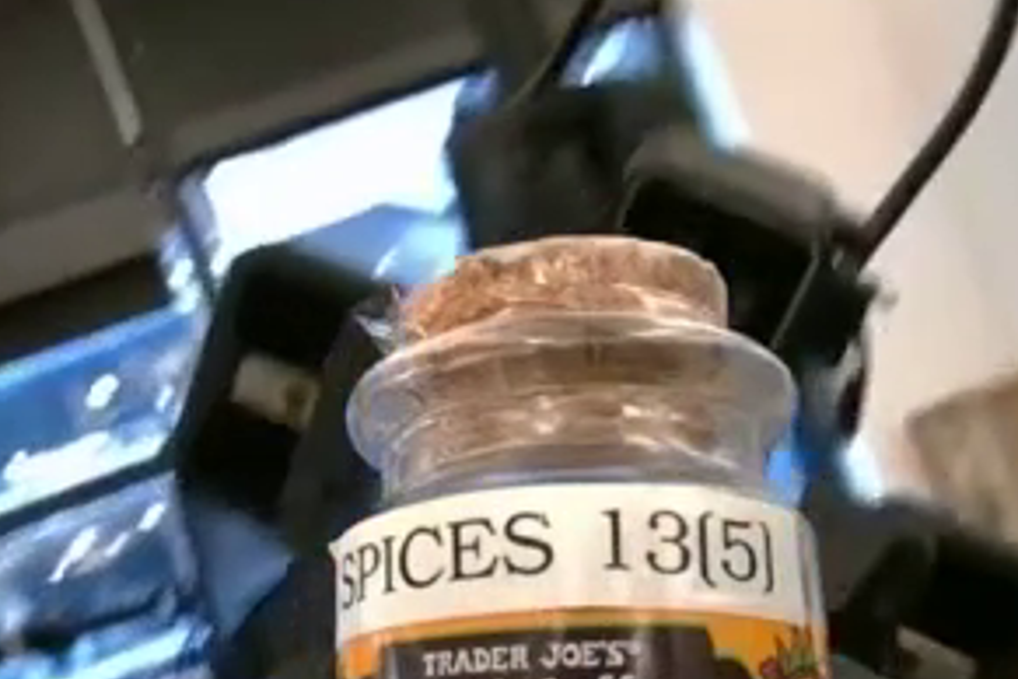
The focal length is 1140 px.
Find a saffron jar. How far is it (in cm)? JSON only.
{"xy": [585, 652], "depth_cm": 8.3}
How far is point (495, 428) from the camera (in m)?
0.093
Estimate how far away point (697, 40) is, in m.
3.324
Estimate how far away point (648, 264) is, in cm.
9.6
